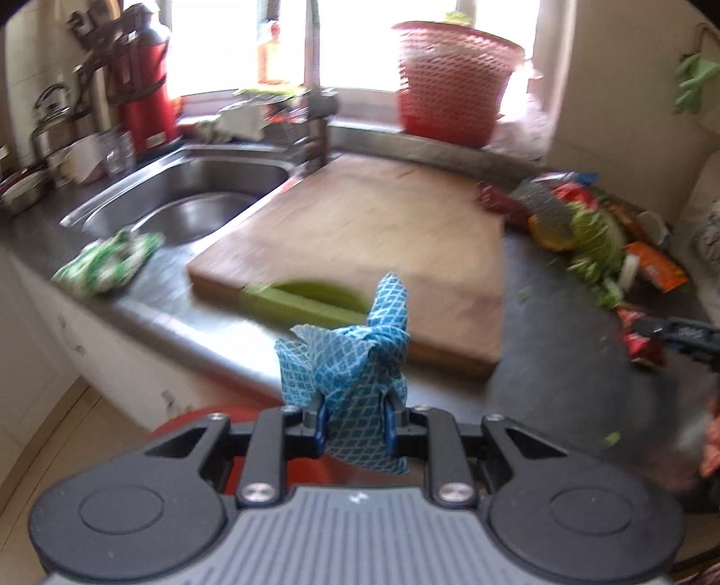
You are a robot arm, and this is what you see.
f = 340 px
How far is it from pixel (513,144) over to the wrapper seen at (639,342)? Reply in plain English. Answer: Somewhere around 417 mm.
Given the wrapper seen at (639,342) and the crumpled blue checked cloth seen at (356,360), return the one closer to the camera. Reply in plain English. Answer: The crumpled blue checked cloth is closest.
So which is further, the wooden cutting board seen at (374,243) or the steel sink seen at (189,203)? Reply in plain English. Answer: The steel sink.
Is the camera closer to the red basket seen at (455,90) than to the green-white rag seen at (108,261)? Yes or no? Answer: no
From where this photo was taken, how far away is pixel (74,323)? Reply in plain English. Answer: I'd estimate 465 mm.
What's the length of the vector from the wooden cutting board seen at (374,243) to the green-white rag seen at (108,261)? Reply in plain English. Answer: Around 270 mm.
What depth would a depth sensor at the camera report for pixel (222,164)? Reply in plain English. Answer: Approximately 624 mm.
